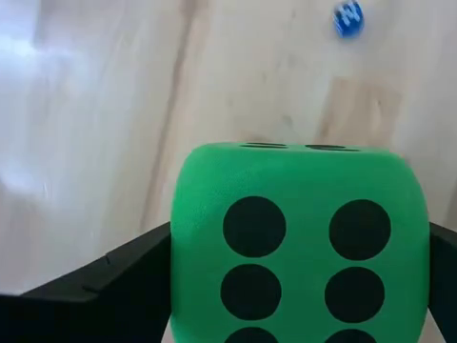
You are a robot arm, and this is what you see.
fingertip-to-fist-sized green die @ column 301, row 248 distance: 2.8 cm
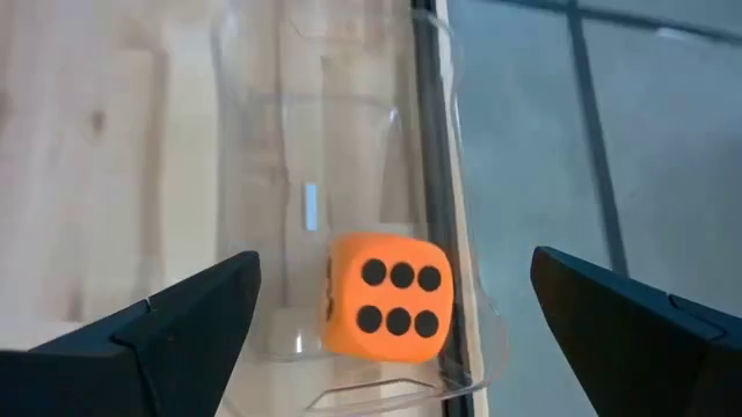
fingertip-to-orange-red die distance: 13.6 cm
